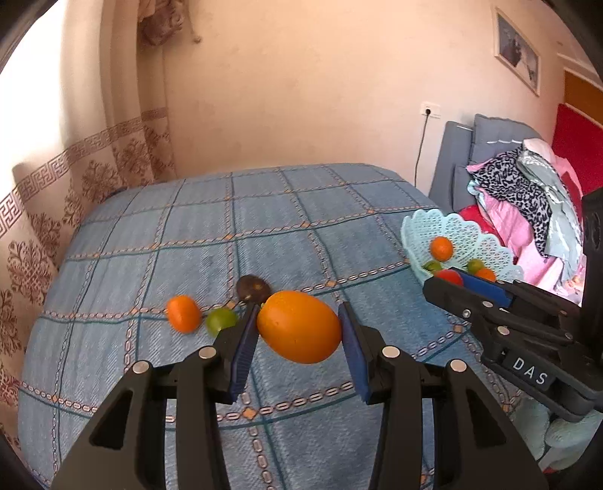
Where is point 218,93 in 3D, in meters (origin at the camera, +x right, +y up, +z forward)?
(-0.388, 0.751, 0.890)

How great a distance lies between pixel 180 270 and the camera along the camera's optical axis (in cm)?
29.1

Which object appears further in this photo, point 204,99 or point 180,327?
point 204,99

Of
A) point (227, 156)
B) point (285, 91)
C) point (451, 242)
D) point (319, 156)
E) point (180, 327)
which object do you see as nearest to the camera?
point (180, 327)

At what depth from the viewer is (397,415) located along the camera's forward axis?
47 millimetres

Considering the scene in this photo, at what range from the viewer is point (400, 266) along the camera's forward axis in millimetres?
314

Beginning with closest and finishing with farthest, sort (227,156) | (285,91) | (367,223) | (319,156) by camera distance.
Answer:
(367,223), (285,91), (227,156), (319,156)

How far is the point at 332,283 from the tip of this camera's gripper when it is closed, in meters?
0.167

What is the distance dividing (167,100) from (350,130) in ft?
3.243

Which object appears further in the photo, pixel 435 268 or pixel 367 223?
pixel 367 223

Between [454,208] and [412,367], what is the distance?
1.657 meters

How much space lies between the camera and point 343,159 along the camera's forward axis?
126.8 cm

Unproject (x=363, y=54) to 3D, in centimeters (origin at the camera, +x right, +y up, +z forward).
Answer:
(34.0, 103.1, 87.4)

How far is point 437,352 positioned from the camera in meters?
0.208

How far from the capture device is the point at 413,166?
4.528 feet

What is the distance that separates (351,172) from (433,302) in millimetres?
497

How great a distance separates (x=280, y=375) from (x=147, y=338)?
0.155 m

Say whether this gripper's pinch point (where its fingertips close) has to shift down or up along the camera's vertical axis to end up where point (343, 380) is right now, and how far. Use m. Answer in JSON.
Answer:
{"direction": "down", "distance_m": 0.092}

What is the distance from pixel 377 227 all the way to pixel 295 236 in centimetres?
14.2

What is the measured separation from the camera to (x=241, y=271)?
0.987ft

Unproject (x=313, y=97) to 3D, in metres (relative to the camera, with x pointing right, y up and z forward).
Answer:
(0.075, 0.778, 1.004)

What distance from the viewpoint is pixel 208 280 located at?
11.28 inches

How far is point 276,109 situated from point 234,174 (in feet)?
2.261

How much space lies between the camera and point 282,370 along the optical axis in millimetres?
204

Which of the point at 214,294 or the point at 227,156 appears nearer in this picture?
the point at 214,294

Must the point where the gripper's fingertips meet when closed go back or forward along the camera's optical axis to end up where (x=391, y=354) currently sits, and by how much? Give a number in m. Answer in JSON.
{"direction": "back", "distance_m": 0.056}

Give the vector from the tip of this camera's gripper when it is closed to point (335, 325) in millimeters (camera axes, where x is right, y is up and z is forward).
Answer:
(18, -3, -20)
